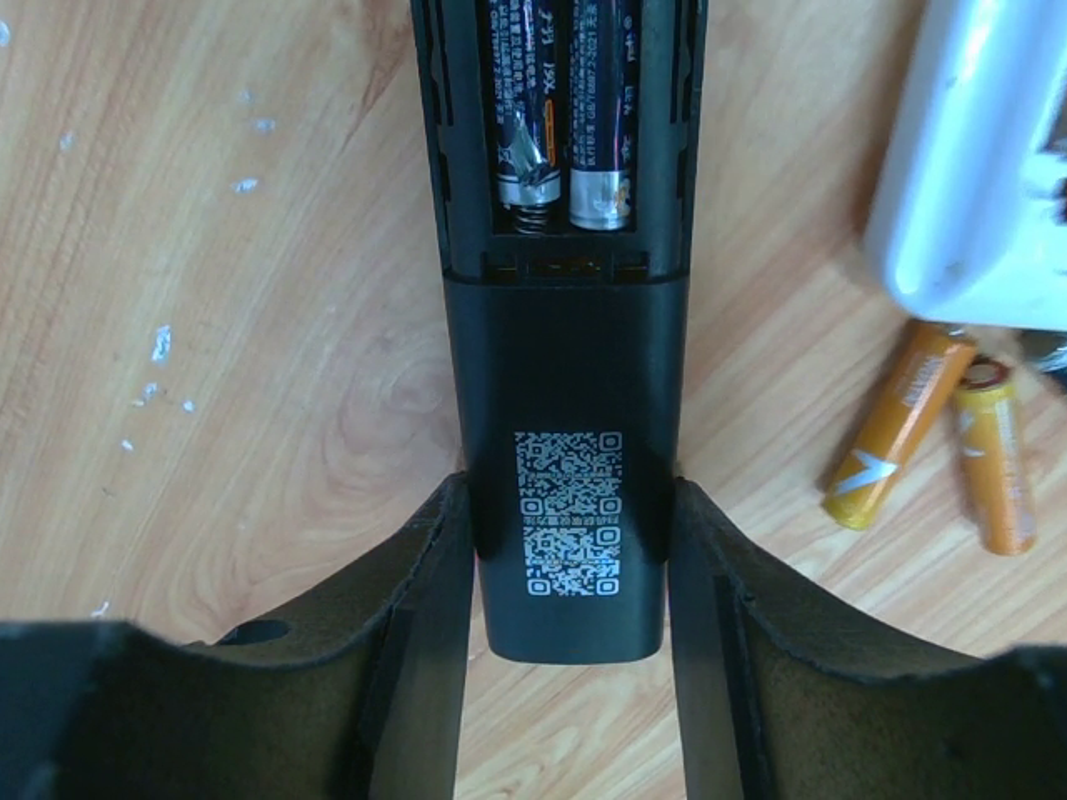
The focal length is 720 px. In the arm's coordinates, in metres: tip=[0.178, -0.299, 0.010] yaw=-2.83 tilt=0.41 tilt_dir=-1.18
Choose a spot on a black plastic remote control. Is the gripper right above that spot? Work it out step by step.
Black plastic remote control: pixel (562, 367)
Spot straight below the gripper: (574, 491)
Offset right in the image ≈ -0.002 m
Offset up in the image ≈ 0.036 m
Image right, in the arm's axes = (cos(yaw), sin(yaw)) = (cos(-2.83), sin(-2.83)) = (-0.952, -0.307)
Image up, in the arm's axes = (-sin(yaw), cos(yaw)) = (0.307, -0.952)
Move = offset right * image right + offset up * image up = -0.002 * (-0.952, -0.307) + 0.036 * (0.307, -0.952) = (0.013, -0.034) m
Target = tip + move = (0.178, -0.299) + (0.013, -0.034) = (0.191, -0.333) m
Length of the move = sqrt(0.013^2 + (-0.034)^2) = 0.036 m
Lined up (within 0.02 m)? 0.036 >= 0.02, so no
